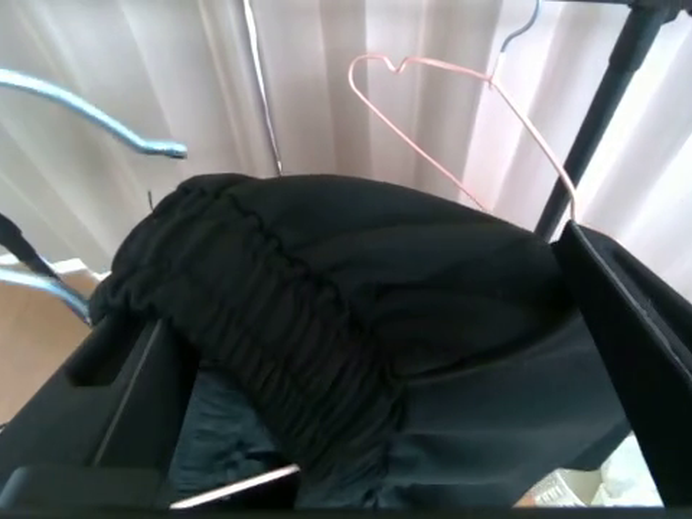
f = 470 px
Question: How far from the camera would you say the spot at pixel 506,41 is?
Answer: about 29.4 in

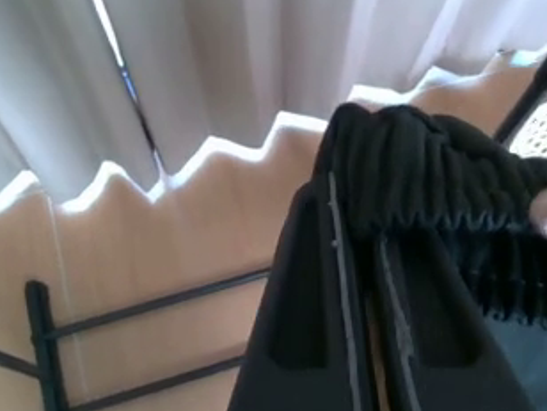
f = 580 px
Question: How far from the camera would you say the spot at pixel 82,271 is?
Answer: about 50.9 in

